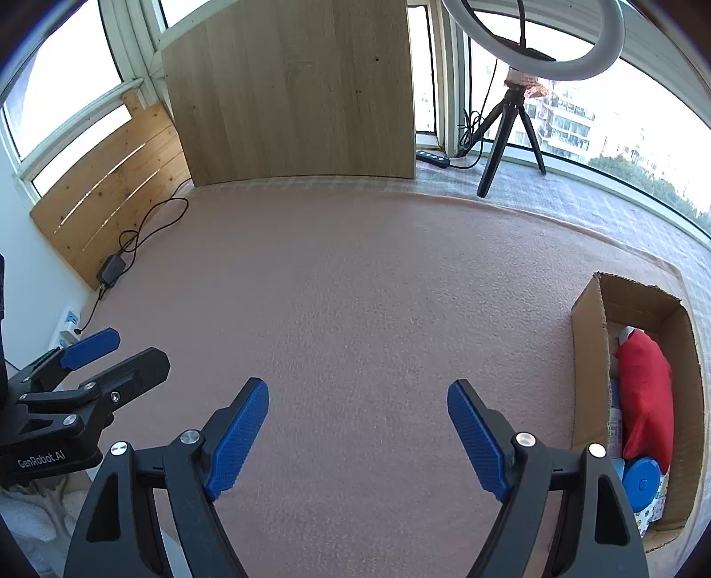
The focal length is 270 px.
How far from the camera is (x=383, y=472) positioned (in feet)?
0.628

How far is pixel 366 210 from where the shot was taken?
375 mm

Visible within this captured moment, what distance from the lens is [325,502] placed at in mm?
182

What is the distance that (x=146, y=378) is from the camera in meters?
0.103

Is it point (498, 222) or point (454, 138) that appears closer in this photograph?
point (498, 222)

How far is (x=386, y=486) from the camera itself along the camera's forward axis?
184 millimetres

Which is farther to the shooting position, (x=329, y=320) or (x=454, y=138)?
(x=454, y=138)

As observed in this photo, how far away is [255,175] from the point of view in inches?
19.76

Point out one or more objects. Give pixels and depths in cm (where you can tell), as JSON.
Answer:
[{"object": "red pouch", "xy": [643, 390]}, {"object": "open brown cardboard box", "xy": [589, 355], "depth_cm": 17.6}]

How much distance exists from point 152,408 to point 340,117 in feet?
1.633

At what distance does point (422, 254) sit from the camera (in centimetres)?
31.0

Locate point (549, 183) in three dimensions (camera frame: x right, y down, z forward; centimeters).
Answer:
(35.1, -22.8, 37.2)

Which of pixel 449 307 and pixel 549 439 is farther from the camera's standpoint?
pixel 449 307

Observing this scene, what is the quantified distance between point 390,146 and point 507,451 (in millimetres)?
436

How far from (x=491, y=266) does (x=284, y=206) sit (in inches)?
12.84

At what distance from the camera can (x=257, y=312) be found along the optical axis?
0.302m

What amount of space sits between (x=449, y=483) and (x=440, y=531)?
43 millimetres

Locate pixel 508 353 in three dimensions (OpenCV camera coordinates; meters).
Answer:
(0.143, 0.042, 0.228)
